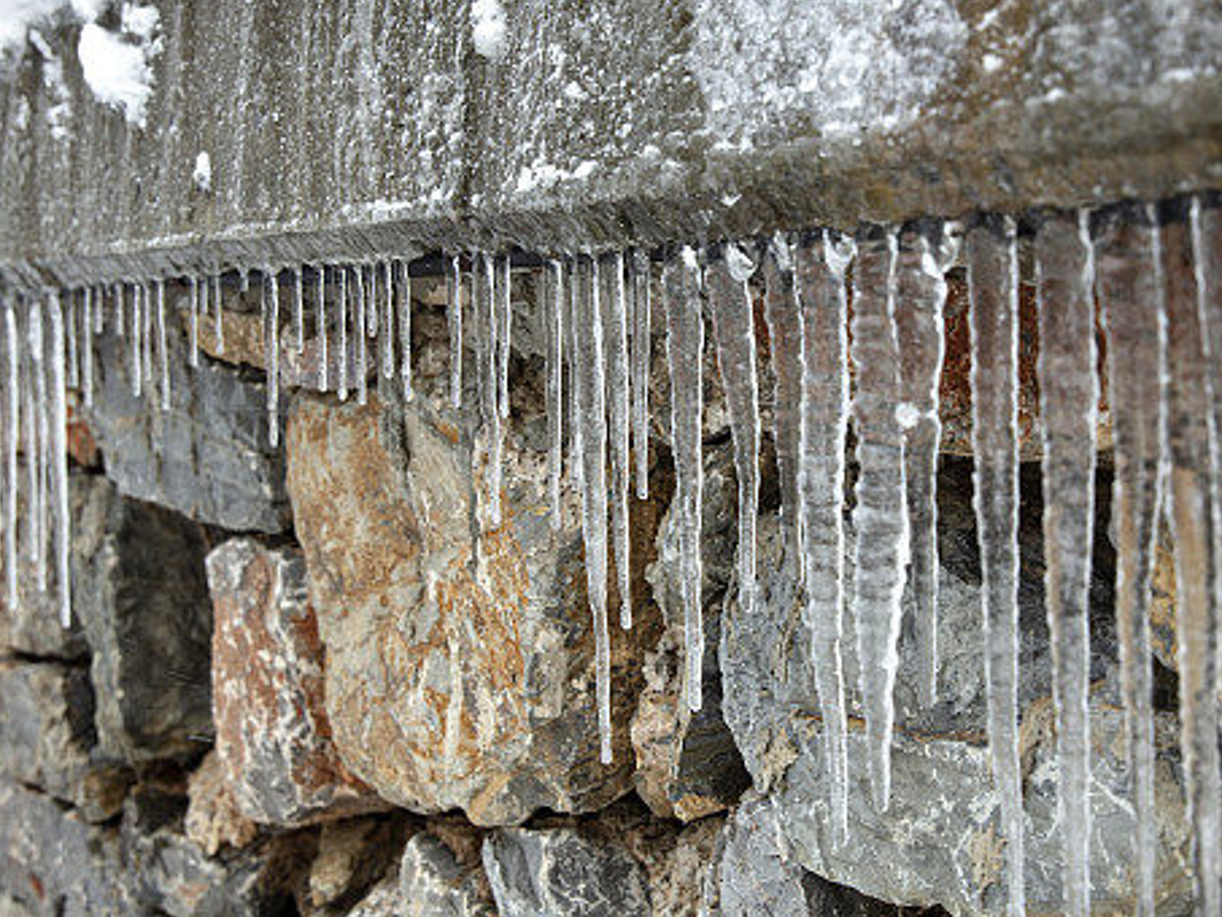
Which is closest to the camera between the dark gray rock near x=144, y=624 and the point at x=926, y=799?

point at x=926, y=799

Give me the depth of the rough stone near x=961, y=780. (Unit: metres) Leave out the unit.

0.687

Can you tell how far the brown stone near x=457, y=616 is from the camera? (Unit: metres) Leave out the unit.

0.889

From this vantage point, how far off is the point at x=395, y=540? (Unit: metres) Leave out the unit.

0.943

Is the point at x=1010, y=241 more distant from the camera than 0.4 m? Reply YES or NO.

YES

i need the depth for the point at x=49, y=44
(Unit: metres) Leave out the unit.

0.956

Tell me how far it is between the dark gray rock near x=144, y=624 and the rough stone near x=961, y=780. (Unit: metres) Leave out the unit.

0.752

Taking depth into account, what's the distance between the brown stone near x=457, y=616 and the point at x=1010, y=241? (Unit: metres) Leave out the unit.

0.483

